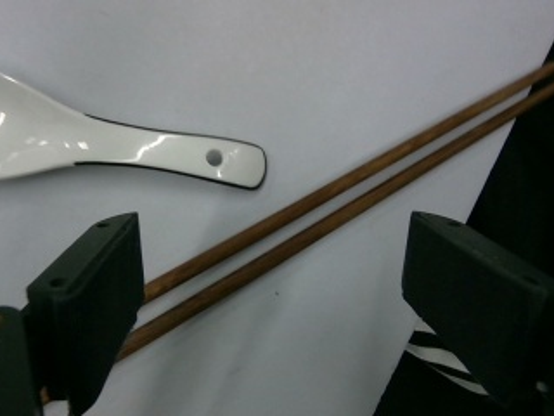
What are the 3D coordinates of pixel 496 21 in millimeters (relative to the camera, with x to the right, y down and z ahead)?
(90, -77, 162)

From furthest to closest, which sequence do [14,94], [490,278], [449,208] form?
1. [449,208]
2. [14,94]
3. [490,278]

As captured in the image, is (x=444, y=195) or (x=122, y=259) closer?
(x=122, y=259)

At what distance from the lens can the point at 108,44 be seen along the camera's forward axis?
0.14 meters

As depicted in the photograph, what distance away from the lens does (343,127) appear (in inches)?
6.01

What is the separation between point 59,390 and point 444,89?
0.16 meters

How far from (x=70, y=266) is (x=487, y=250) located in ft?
0.25

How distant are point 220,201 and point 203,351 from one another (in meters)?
0.06

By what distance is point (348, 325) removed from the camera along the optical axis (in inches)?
5.82

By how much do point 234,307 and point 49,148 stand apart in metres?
0.09

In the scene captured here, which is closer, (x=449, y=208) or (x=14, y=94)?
(x=14, y=94)

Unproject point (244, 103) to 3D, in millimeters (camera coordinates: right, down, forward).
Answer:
(-13, -42, 149)

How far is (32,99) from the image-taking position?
13.2 centimetres

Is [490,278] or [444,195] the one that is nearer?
[490,278]

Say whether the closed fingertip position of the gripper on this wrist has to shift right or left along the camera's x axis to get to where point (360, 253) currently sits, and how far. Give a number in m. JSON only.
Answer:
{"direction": "right", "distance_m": 0.033}

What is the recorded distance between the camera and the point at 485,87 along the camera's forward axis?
160 mm

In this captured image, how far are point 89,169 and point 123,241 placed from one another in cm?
7.7

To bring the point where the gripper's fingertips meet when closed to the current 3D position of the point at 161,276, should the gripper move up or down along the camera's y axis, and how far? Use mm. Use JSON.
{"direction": "down", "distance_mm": 19}

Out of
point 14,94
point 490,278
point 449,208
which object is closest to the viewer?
point 490,278

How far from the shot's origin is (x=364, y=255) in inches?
5.92

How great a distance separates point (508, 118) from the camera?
15.9cm

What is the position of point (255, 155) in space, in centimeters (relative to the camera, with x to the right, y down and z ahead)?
(-0.8, -2.0, 14.3)

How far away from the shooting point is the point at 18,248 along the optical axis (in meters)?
0.14

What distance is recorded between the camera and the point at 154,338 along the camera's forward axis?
13.8 cm

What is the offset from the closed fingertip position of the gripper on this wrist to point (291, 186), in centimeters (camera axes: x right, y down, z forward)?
(0.6, -1.6, 3.5)

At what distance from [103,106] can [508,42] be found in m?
0.17

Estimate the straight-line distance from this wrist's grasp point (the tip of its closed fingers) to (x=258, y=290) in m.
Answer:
0.04
